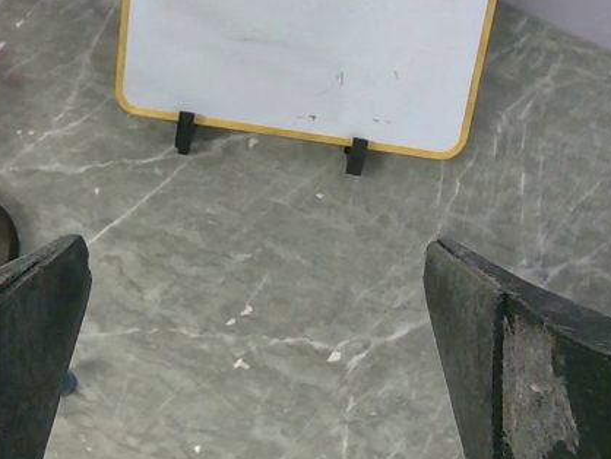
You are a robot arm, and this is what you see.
**Question:** Estimate the distance between the fingertips and the white board seen at (307, 3). Give it in cm.
**Answer:** 35.4

